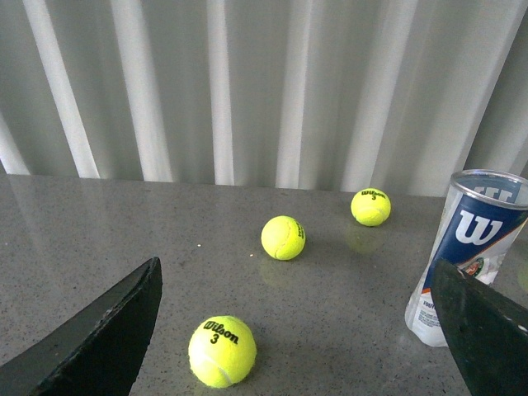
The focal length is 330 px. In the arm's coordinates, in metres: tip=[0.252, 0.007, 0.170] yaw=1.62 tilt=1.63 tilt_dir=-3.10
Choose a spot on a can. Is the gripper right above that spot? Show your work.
Can: pixel (462, 251)
Going straight down, the gripper lands: below the picture
Offset right in the picture ≈ 0.186 m
Offset up in the picture ≈ 0.176 m
Picture right, in the arm's axes = (cos(yaw), sin(yaw)) = (cos(1.62), sin(1.62)) = (-0.049, 0.999)
Picture up, in the arm's axes = (-sin(yaw), cos(yaw)) = (-0.999, -0.049)
Move = offset right * picture right + offset up * picture up = 0.186 * (-0.049, 0.999) + 0.176 * (-0.999, -0.049) = (-0.185, 0.177) m
Target = tip + move = (0.252, 0.007) + (-0.185, 0.177) = (0.067, 0.184) m
Length of the move = sqrt((-0.185)^2 + 0.177^2) = 0.256 m
Lined up (within 0.02 m)? 0.256 >= 0.02, so no
